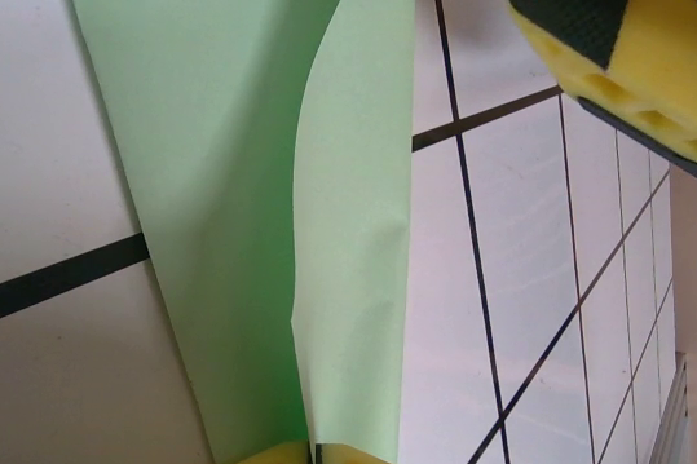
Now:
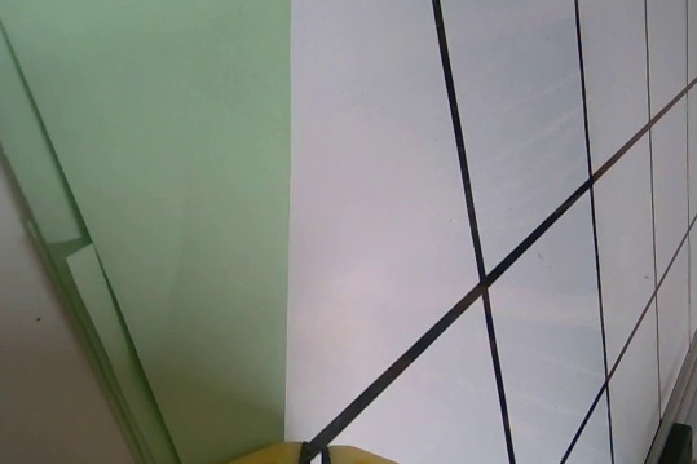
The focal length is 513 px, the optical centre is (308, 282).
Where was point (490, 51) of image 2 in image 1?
[506, 226]
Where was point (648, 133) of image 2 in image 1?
[622, 248]
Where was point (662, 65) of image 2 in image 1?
[630, 186]
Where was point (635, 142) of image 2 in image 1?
[613, 258]
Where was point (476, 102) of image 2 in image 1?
[496, 271]
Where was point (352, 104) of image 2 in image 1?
[414, 305]
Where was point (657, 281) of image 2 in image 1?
[632, 372]
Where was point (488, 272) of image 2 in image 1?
[504, 406]
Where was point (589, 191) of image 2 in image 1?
[577, 313]
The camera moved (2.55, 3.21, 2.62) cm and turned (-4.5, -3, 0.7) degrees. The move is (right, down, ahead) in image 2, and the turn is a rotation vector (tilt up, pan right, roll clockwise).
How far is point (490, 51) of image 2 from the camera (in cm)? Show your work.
Same point in image 1: (506, 226)
Lens distortion: small
Without the rotation = (506, 226) rotated by (4.5, 3, -0.7) degrees = (539, 180)
Parallax in y = 180 - 51 = 129 px
Pixels from centre = 180 - 282 = -102 px
Depth = (focal length * move down - pixels from centre * move ahead) / parallax = (513 * 3.21 - (-102) * 2.62) / 129 = (1646.73 - (-267.24)) / 129 = 1913.97 / 129 = 14.8 cm
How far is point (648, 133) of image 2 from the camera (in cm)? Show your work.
Same point in image 1: (622, 248)
Lens distortion: small
Without the rotation = (622, 248) rotated by (4.5, 3, -0.7) degrees = (662, 201)
Parallax in y = 201 - 133 = 68 px
Pixels from centre = 201 - 282 = -81 px
Depth = (focal length * move down - pixels from centre * move ahead) / parallax = (513 * 3.21 - (-81) * 2.62) / 68 = (1646.73 - (-212.22)) / 68 = 1858.95 / 68 = 27.3 cm
